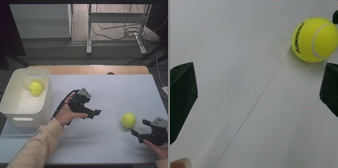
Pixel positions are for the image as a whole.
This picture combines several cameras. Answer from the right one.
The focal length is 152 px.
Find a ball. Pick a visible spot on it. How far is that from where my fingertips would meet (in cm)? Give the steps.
Where the fingertips would meet: pixel (255, 77), depth ≈ 10.8 cm
Ball: pixel (315, 39), depth ≈ 20.5 cm
Ahead = object depth − fingertip depth = 20.5 − 10.8 = 9.7 cm
Right of the fingertips ≈ 8.5 cm
Down from the fingertips ≈ -5.6 cm
Distance = √(ahead² + right² + down²) = √(9.7² + 8.5² + (-5.6)²) = 14.1 cm
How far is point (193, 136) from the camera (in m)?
0.17
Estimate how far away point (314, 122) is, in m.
0.21
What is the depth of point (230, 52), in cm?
23.6
